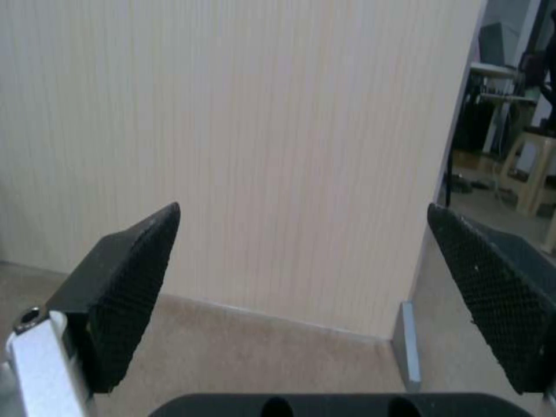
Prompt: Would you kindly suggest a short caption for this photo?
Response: Open black gripper before a pale panel

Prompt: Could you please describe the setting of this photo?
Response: It's an indoor room with a beige-brown floor, with a desk and a stool visible in the background on the right.

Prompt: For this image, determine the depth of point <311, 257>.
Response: 76.0 centimeters

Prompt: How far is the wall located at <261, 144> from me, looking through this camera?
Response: 67.9 centimeters

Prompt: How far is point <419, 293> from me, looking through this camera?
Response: 105.0 centimeters

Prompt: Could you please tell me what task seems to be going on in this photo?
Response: No clear task is under way; the open gripper is empty and faces a plain panel.

